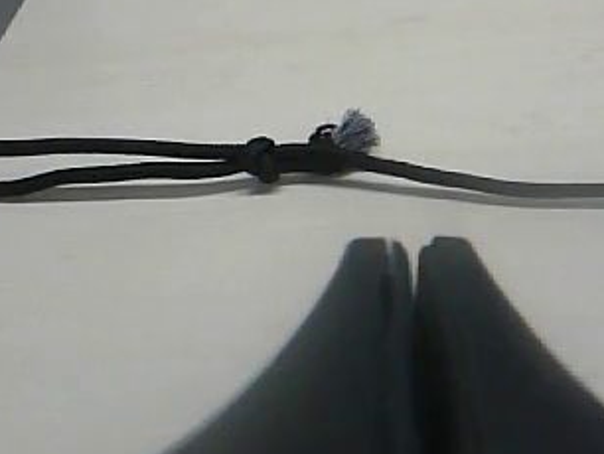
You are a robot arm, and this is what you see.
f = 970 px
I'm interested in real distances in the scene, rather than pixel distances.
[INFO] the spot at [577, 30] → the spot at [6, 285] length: 32.5cm
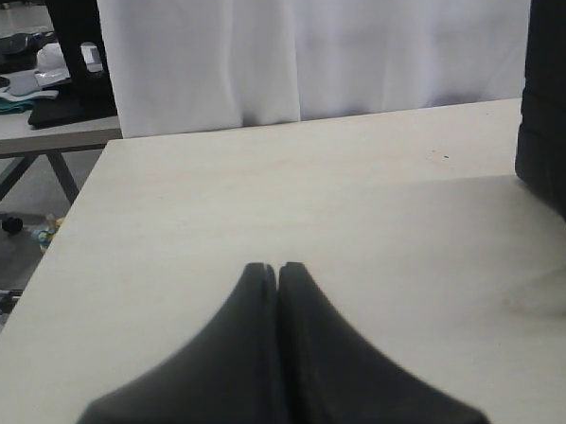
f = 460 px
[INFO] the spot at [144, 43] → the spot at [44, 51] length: 51.3cm
